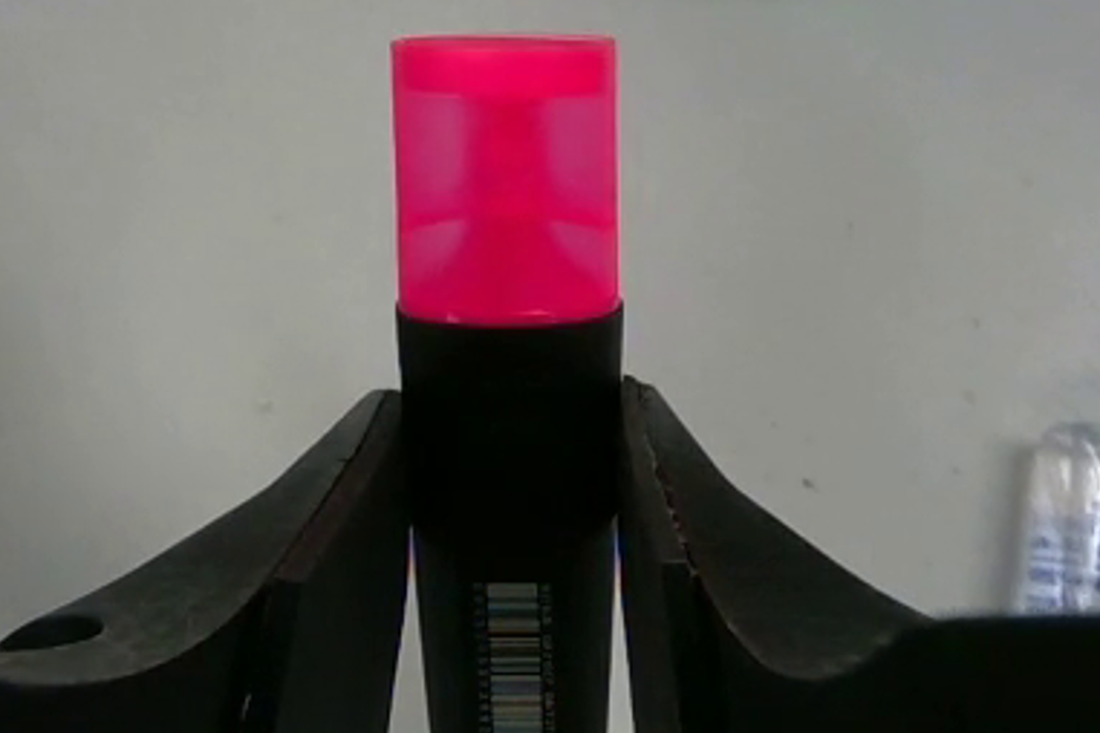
Query: Determine whether the pink cap is narrower than 4.5 cm. (Y/N)
Result: Y
Query: Please tell me the depth of the pink cap as seen from the camera. In centimeters, please.
Result: 12.6 cm
Query: I need the actual distance from the pink-capped marker located at 509,275 to the pink cap located at 503,116, not the on-screen one. In centimeters, please.
Result: 1.8 cm
Query: what depth is the pink-capped marker located at 509,275 at
In centimeters, please.
Result: 13.0 cm
